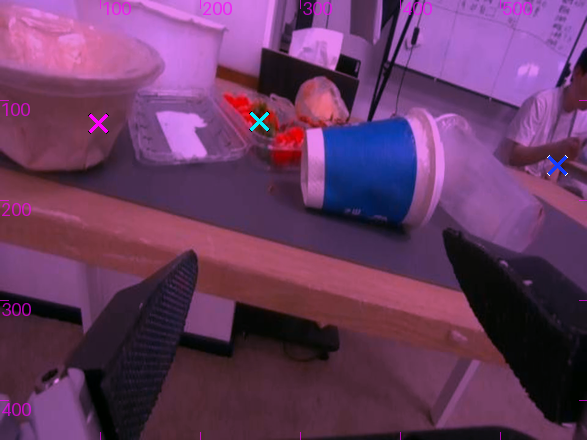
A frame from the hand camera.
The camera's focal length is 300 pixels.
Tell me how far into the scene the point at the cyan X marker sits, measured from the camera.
382 mm

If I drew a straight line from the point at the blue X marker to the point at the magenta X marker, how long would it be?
2214 mm

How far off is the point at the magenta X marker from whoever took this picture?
197 mm

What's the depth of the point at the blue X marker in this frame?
1675 mm

